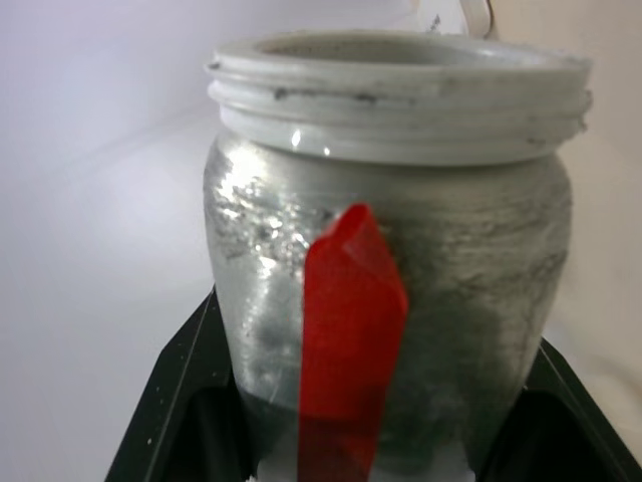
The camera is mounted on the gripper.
[INFO] pixel 173,348 z distance from camera: 6.6 centimetres.
[INFO] pixel 276,433 depth value: 6.0 centimetres.
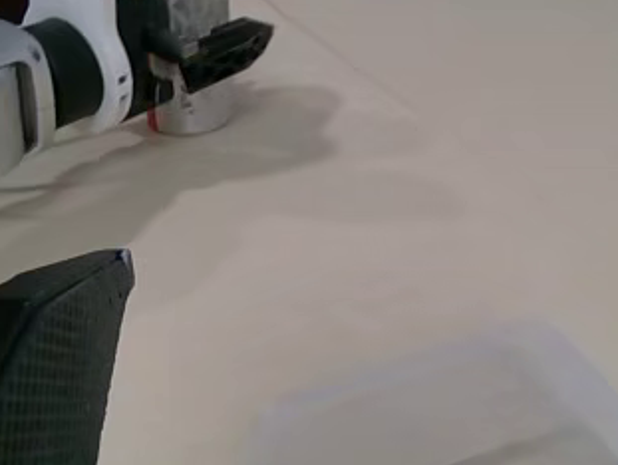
[INFO] pixel 150,38 z distance from camera: 37.5 centimetres.
[INFO] pixel 255,207 depth value: 38.4 centimetres.
